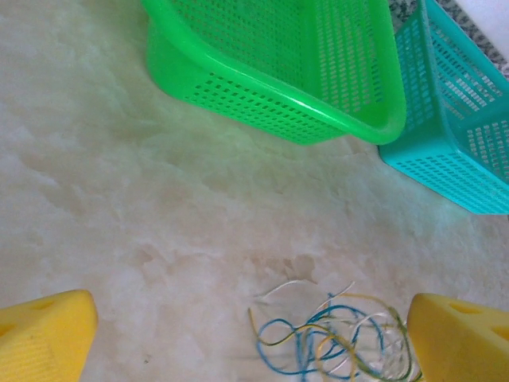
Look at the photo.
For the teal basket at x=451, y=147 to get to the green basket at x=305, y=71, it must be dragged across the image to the left.
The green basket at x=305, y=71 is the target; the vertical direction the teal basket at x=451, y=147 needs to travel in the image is up.
